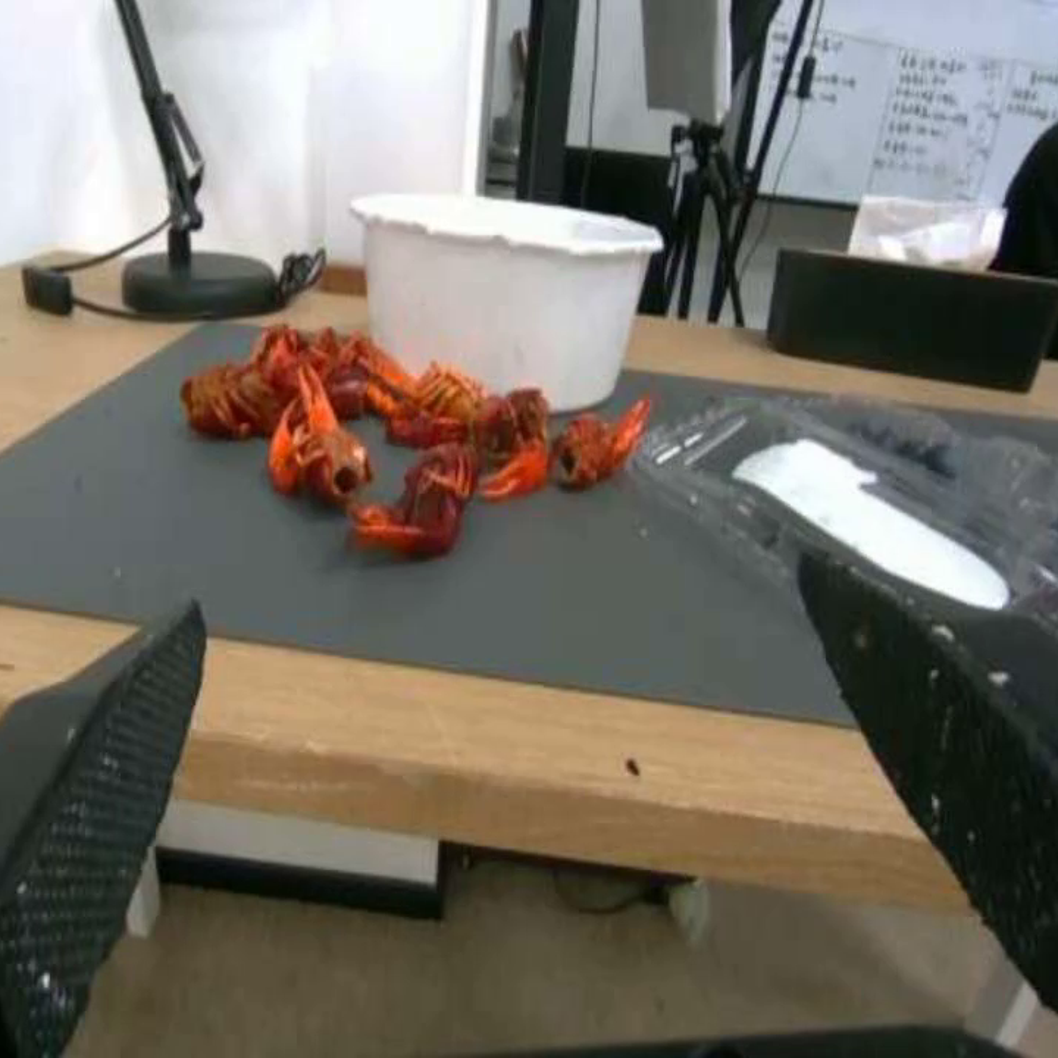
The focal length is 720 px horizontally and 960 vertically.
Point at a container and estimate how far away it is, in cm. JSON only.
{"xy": [509, 291], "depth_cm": 44.4}
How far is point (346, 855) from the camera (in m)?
1.156
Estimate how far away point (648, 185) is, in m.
2.451
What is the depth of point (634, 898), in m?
1.238
